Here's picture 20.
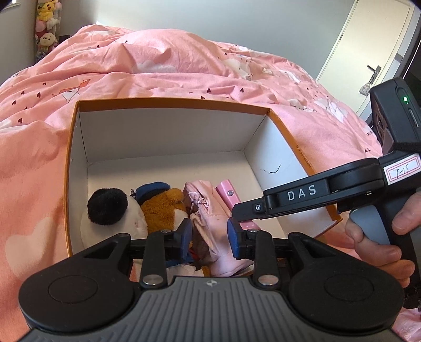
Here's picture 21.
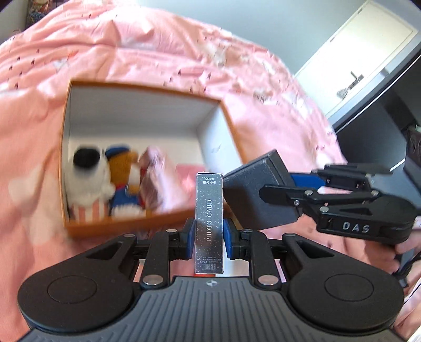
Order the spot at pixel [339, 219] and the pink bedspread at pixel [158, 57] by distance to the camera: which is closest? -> spot at pixel [339, 219]
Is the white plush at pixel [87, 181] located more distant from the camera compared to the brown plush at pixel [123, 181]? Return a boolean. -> false
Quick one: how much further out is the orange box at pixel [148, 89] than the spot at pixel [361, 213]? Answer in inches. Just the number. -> 7.0
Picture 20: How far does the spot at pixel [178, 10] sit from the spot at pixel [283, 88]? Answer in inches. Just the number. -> 49.4
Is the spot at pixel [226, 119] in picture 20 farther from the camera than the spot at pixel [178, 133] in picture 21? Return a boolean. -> false
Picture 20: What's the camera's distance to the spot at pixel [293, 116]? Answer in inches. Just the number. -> 14.7
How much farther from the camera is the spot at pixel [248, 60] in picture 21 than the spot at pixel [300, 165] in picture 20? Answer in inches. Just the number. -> 26.1
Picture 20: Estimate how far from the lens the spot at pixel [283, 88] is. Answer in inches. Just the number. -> 28.3
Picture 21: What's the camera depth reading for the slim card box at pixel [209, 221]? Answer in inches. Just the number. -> 5.5
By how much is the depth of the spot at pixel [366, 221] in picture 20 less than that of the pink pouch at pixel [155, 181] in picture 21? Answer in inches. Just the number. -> 5.9
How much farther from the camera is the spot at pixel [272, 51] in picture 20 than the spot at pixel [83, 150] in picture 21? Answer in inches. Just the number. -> 57.3
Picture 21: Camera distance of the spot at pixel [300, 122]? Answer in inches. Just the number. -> 29.1
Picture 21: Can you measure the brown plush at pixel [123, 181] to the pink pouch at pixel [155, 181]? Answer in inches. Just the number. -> 1.8
